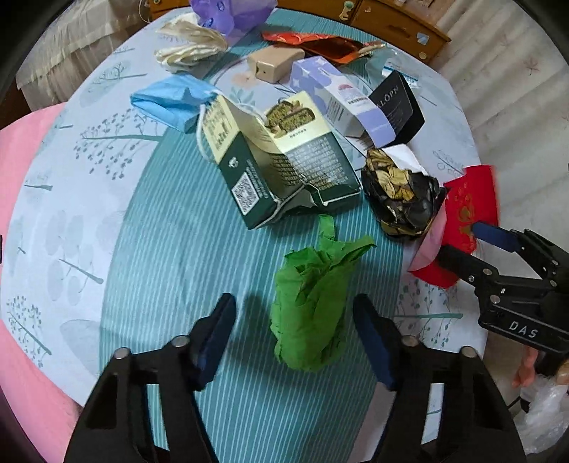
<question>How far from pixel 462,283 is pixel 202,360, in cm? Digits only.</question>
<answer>25.9</answer>
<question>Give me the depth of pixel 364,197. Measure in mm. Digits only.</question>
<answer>179</answer>
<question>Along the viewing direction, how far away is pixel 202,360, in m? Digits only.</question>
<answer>0.066</answer>
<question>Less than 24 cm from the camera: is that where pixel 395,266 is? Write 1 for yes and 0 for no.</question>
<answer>1</answer>
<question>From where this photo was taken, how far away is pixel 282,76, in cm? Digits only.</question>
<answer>18.6</answer>
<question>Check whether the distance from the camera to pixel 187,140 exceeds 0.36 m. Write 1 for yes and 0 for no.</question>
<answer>0</answer>
